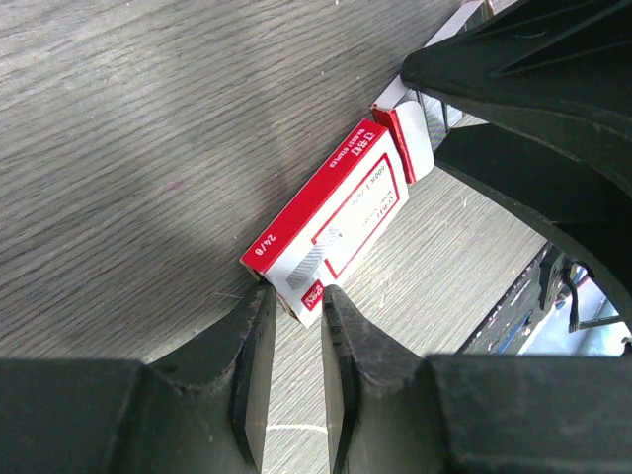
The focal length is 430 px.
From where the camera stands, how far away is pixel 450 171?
0.581 ft

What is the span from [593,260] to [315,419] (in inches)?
5.40

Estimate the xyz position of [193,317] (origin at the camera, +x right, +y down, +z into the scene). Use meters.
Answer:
(-0.038, 0.025, 0.131)

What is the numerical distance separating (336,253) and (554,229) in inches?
2.96

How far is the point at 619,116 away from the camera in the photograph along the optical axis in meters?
0.095

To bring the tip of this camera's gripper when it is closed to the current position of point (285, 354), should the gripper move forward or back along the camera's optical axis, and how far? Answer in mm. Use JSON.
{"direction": "forward", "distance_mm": 23}

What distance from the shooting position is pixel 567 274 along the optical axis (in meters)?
0.439

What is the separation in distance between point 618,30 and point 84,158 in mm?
139

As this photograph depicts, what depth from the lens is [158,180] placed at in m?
0.109

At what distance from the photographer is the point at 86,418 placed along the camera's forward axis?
1.19 inches

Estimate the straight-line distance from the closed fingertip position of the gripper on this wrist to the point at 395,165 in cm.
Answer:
5.9

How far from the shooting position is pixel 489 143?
0.174 m

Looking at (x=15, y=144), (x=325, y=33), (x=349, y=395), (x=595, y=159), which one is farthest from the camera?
(x=325, y=33)

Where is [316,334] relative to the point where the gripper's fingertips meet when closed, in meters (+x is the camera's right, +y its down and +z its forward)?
(0.008, 0.023, 0.033)

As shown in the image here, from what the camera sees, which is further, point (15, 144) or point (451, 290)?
point (451, 290)

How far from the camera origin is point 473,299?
306 mm

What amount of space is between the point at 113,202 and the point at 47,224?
0.049ft

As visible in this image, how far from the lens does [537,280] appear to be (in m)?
0.409

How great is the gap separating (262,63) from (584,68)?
0.089 meters

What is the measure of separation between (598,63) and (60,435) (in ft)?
0.471

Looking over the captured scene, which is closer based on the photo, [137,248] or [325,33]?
[137,248]

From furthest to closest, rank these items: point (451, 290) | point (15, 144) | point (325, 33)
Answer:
point (451, 290), point (325, 33), point (15, 144)

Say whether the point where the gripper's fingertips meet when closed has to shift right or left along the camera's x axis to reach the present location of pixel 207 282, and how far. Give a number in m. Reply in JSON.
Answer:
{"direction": "left", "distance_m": 0.026}

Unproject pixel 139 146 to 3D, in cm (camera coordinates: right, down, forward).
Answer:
(-4.3, -2.2, 10.2)

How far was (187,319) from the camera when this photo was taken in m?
0.130

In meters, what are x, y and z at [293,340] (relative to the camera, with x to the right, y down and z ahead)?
(-0.009, 0.042, 0.172)
